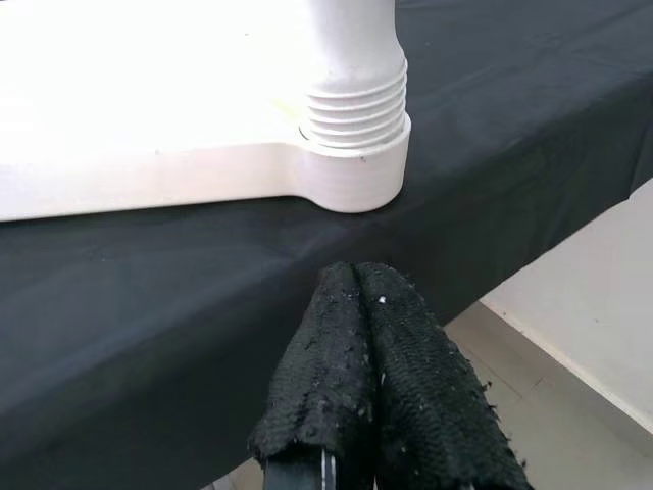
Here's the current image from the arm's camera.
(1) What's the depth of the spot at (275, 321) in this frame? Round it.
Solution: approx. 0.21 meters
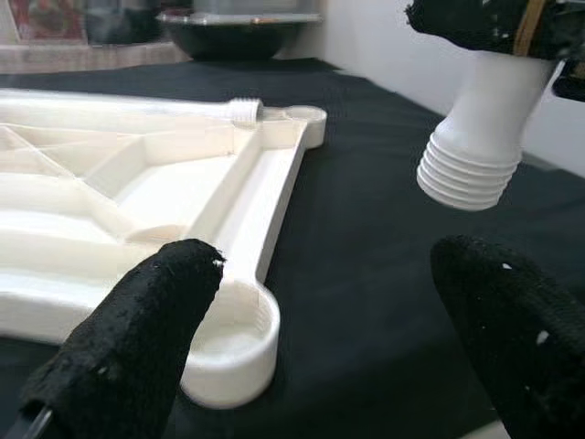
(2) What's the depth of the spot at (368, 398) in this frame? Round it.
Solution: approx. 0.21 meters
